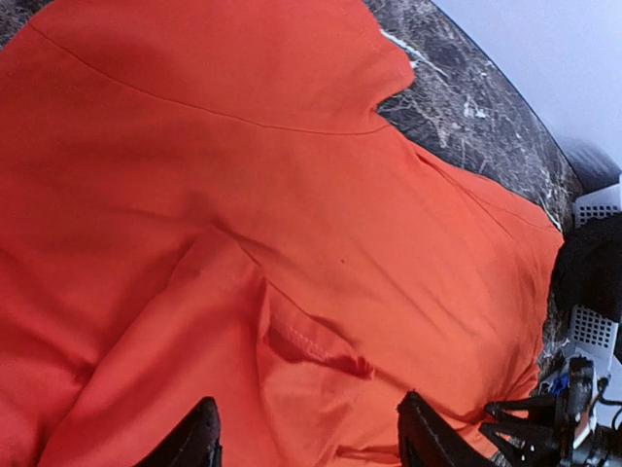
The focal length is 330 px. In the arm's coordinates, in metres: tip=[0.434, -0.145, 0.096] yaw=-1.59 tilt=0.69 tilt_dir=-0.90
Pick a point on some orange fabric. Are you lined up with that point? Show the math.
Orange fabric: pixel (224, 233)
Spot straight below the gripper: (227, 344)
Error right in the picture ≈ 0.000 m
Error up in the picture ≈ 0.056 m
Picture right, in the arm's axes = (cos(yaw), sin(yaw)) = (cos(-1.59), sin(-1.59)) = (-0.019, -1.000)
Picture up, in the arm's axes = (-sin(yaw), cos(yaw)) = (1.000, -0.019)
Move = error right · picture right + error up · picture up = 0.000 · (-0.019, -1.000) + 0.056 · (1.000, -0.019) = (0.056, -0.001) m
Goal = tip + move = (0.434, -0.145) + (0.056, -0.001) = (0.490, -0.146) m
Distance to move = √(0.056² + (-0.001)²) = 0.056 m
Lined up (within 0.02 m)? 0.056 ≥ 0.02, so no
